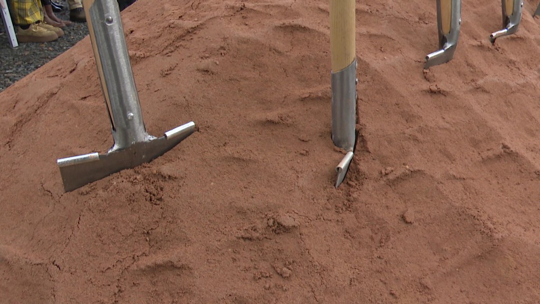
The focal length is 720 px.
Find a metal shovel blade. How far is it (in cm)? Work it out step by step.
Location: (118, 158)
Edge pixels: (62, 178), (194, 130)
Span in the image = sqrt((194 - 62)^2 + (178 - 130)^2) = 140 px
Physical span ≈ 21.0 cm
Depth = focal length * physical span / span in the image = 720 * 21.0 / 140 = 108.0 cm
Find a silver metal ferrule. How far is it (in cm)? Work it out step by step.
Location: (344, 106)
Edge pixels: (343, 149), (345, 67)
Span in the image = sqrt((345 - 343)^2 + (149 - 67)^2) = 82 px
Physical span ≈ 12.3 cm
Depth = focal length * physical span / span in the image = 720 * 12.3 / 82 = 108.0 cm
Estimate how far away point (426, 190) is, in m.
1.075
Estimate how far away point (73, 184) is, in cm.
108.0
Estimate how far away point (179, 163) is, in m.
1.096
